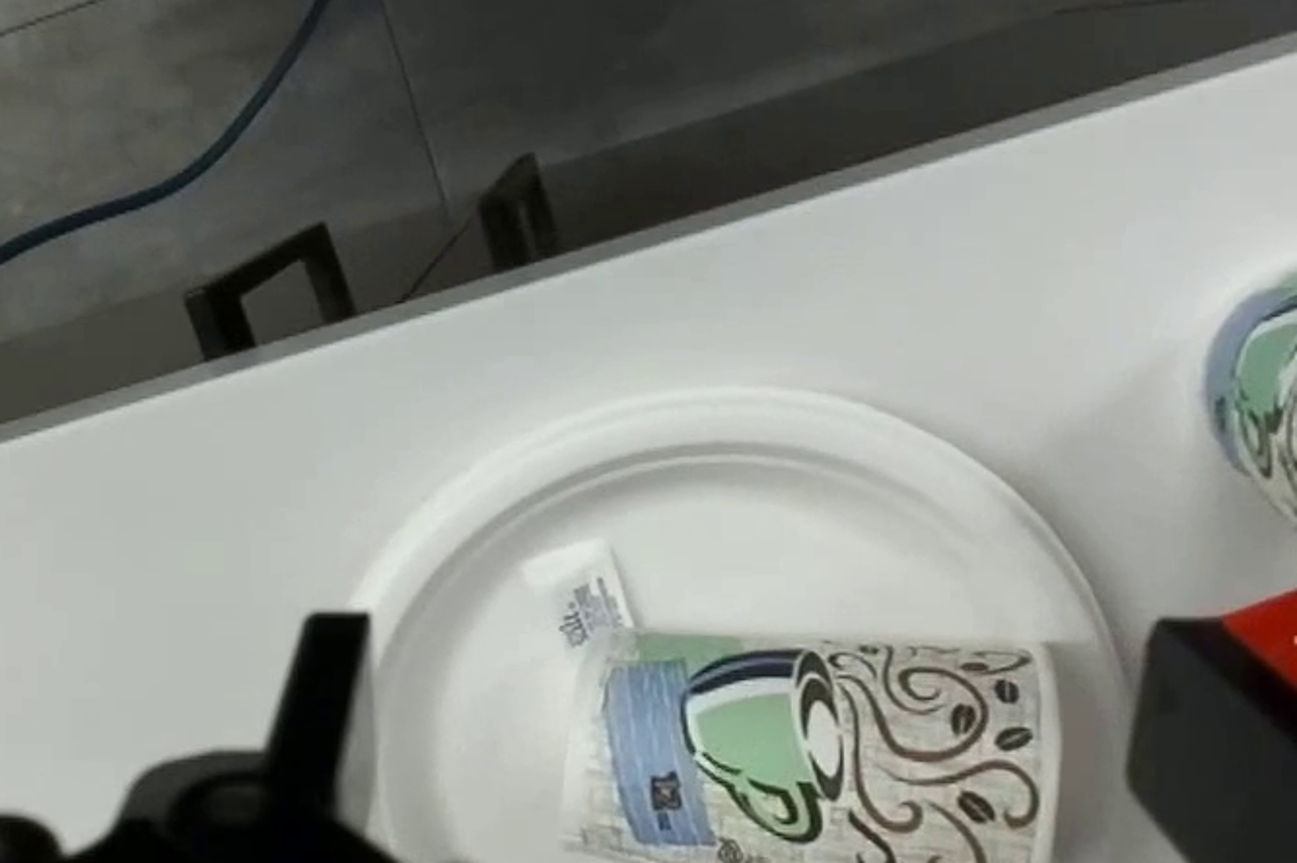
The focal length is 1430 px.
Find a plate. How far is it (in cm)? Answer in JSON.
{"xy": [796, 521], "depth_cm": 39.2}
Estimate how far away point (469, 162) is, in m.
1.220
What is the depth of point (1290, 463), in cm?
30.6
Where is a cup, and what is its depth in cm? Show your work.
Pixel: (823, 774)
Opposite edges: (601, 687), (1050, 820)
Apparent span = √((1050 − 601)² + (820 − 687)²) = 468 px
True span ≈ 10.8 cm
Distance from the camera = focal length × true span / apparent span = 1430 × 10.8 / 468 = 33.0 cm
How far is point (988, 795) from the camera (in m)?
0.327
